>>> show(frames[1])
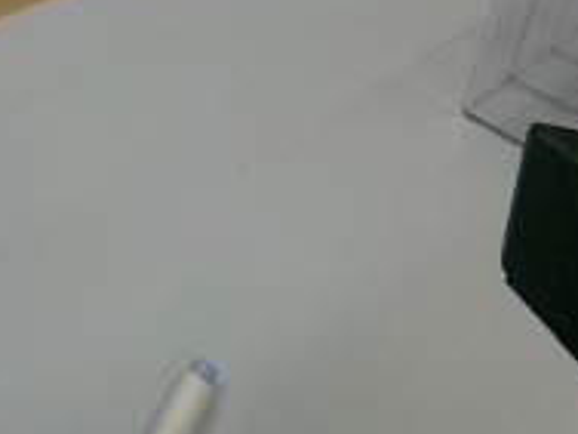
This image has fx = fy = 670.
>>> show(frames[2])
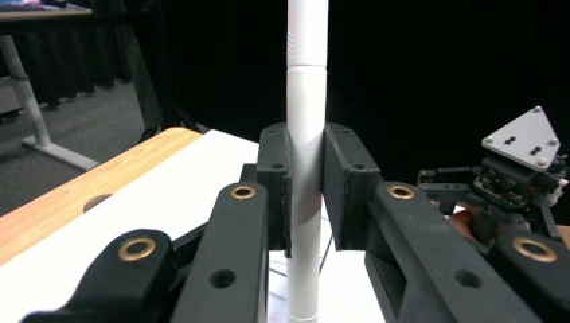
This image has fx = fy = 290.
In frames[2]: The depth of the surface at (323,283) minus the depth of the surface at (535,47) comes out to -0.153 meters.
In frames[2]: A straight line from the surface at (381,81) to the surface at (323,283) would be 0.453 meters long.
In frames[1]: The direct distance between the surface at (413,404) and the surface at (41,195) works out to 0.183 meters.
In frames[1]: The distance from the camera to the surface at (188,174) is 0.312 meters.
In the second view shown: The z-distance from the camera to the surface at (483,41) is 0.504 meters.
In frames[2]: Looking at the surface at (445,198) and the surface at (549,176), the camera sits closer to the surface at (549,176).
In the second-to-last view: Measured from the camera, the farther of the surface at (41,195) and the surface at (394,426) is the surface at (41,195).
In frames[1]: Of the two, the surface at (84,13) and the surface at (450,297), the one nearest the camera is the surface at (450,297).
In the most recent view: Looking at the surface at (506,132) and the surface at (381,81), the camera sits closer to the surface at (506,132).
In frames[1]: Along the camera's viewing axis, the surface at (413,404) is 0.236 meters out.
